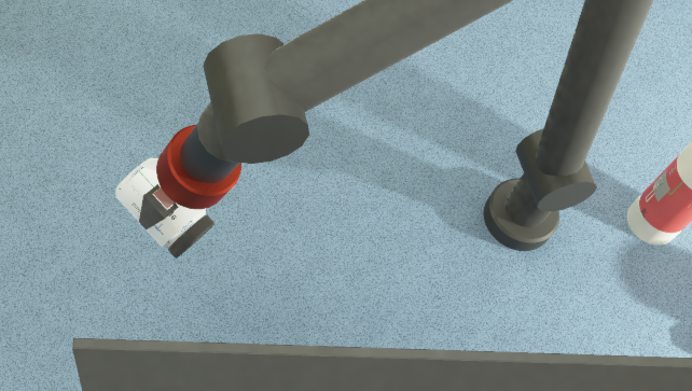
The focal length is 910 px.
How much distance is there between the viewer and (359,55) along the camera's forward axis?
757 mm

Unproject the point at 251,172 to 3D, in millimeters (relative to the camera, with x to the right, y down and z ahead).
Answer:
(-132, -32, 1278)

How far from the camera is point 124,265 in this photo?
1179 millimetres

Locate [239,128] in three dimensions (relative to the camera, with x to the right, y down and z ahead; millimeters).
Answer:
(-88, -56, 756)

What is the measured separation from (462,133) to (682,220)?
0.33 metres

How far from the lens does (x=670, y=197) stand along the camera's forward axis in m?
1.25

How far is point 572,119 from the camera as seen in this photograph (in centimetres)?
102.6

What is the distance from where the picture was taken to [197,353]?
0.66m

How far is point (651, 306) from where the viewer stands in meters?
1.29

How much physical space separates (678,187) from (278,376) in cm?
73.4

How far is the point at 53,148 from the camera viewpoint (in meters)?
1.24

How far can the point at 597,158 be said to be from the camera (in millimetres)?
1398

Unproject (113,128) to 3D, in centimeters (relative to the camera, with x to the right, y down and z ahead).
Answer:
(-32.6, -9.4, 127.2)

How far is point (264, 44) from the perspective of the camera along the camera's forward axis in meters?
0.79

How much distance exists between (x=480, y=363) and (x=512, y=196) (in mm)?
590
